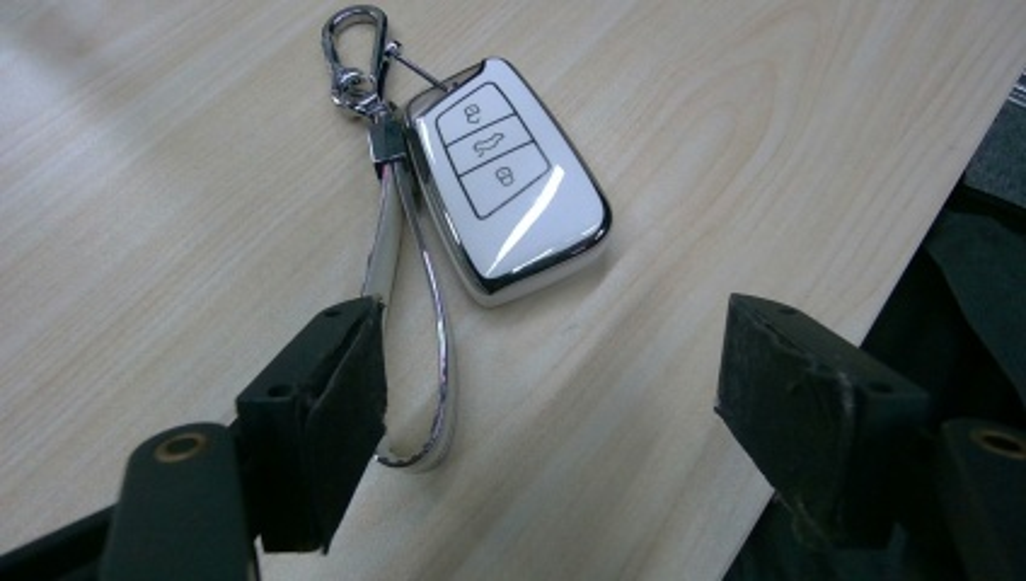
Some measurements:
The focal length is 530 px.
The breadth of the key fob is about 40 millimetres.
